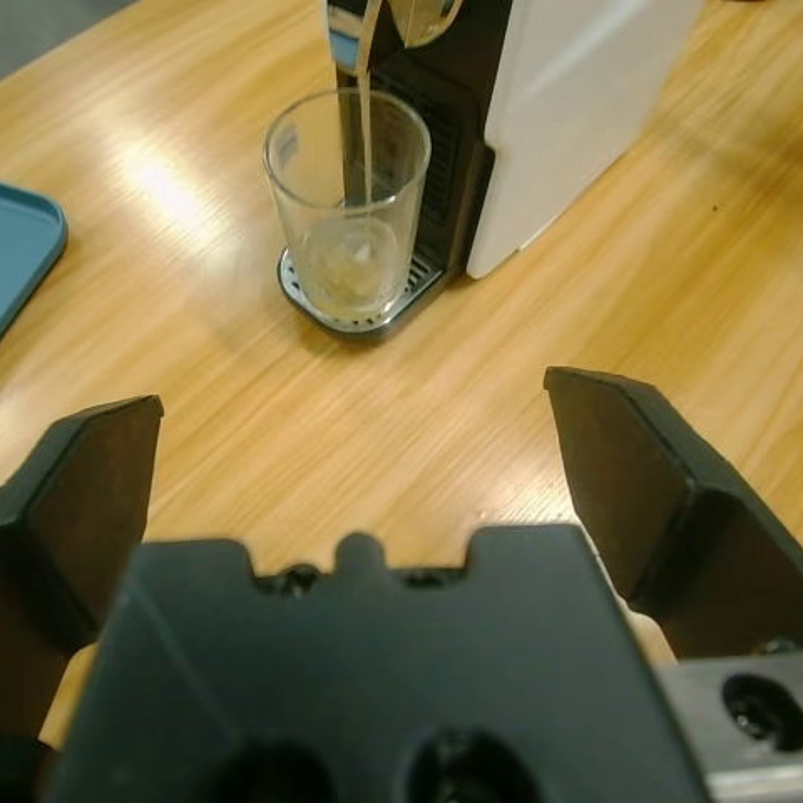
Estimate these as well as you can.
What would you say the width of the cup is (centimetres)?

Best guess: 6.3 centimetres.

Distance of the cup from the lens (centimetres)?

The depth is 25.6 centimetres.

